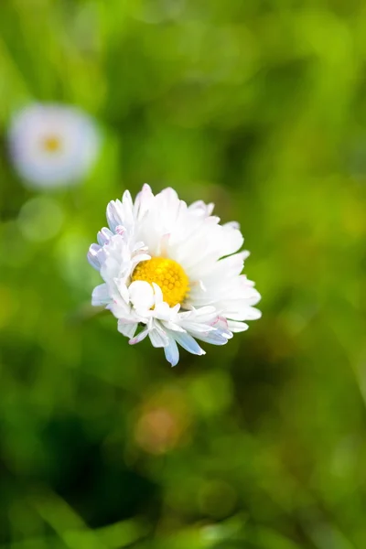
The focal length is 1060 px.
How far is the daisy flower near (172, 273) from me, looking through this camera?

13.5 centimeters.

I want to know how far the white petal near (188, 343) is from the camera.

12.7 centimeters.

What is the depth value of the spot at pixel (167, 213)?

13.3 centimeters.

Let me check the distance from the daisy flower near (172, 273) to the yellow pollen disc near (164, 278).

0.2 centimeters.

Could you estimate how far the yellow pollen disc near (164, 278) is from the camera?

13.3 centimeters.

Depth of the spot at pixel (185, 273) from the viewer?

13.7 centimeters.

